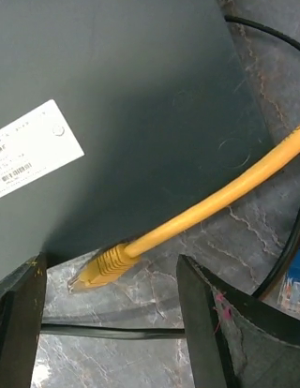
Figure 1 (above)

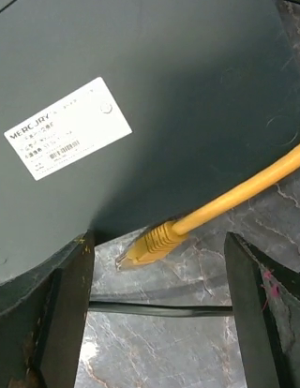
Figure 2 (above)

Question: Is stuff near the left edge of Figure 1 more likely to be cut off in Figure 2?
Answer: No.

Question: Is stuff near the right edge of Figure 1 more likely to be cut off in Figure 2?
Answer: Yes.

